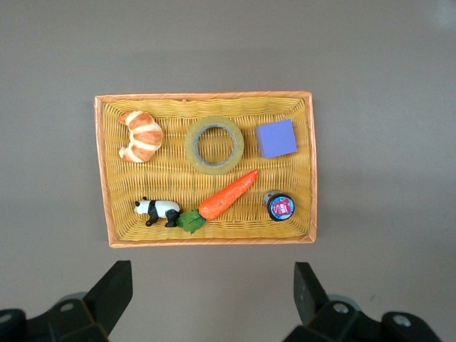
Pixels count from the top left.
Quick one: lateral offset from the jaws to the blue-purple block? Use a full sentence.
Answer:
The lateral shift required before the jaws line up with the blue-purple block is 0.094 m right.
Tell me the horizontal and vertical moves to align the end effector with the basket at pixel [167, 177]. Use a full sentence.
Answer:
The planar move that aligns the end effector with the basket is 0.120 m left and 0.019 m up.
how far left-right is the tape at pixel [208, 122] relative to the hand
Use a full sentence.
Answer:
The sideways correction needed to align the end effector with the tape is 0.031 m left.
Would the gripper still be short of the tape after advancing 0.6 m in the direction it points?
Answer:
Nope
